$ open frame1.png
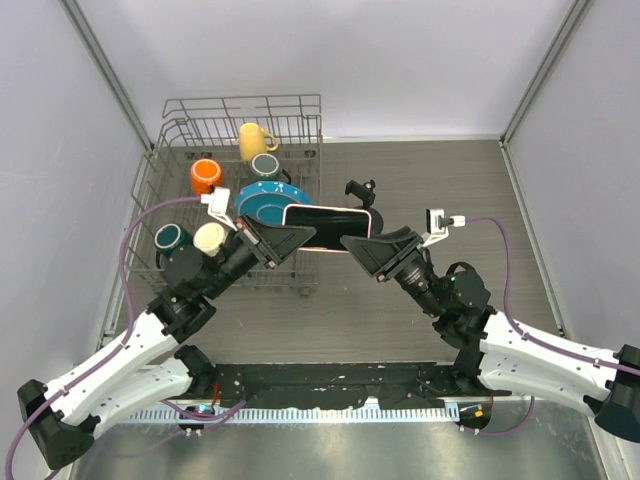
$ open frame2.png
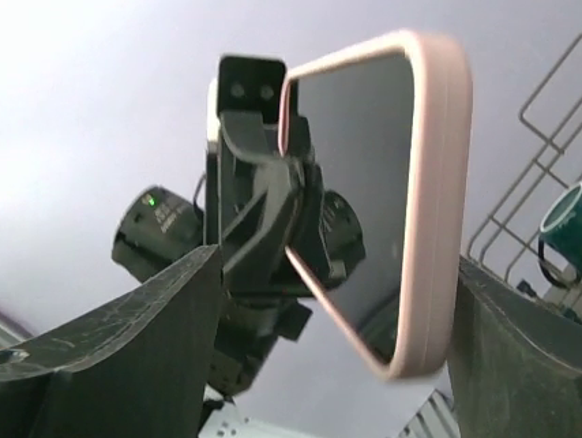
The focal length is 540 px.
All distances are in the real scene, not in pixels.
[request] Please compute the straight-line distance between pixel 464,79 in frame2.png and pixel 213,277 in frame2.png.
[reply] 8.4 centimeters.
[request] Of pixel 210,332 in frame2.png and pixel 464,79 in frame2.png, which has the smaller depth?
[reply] Pixel 464,79 in frame2.png.
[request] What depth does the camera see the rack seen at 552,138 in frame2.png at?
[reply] 75.3 centimeters.
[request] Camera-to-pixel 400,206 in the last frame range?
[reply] 10.5 centimeters.
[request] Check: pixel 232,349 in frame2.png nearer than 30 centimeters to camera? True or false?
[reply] False.
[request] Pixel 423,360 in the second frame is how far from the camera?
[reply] 10.6 centimeters.
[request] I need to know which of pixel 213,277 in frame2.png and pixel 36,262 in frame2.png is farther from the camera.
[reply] Pixel 36,262 in frame2.png.
